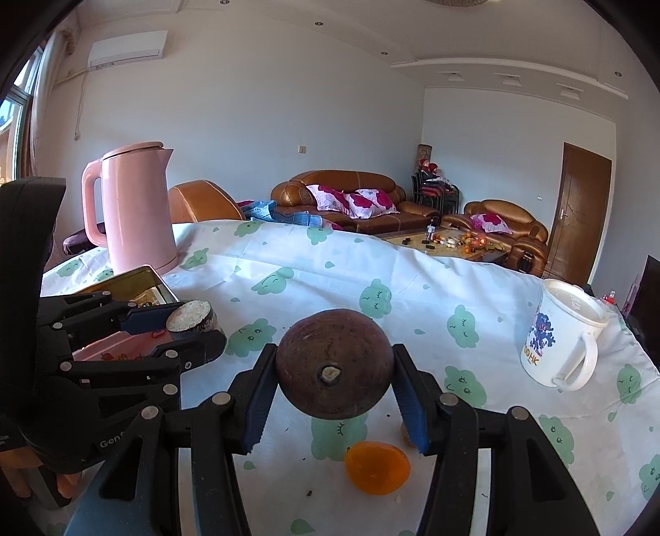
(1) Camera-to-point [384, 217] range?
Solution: 2700 millimeters.
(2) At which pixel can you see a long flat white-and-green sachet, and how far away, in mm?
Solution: Not in this picture.
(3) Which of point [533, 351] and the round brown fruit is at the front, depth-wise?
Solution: The round brown fruit.
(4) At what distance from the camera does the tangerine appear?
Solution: 115 millimeters.
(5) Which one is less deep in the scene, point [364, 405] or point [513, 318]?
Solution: Point [364, 405].
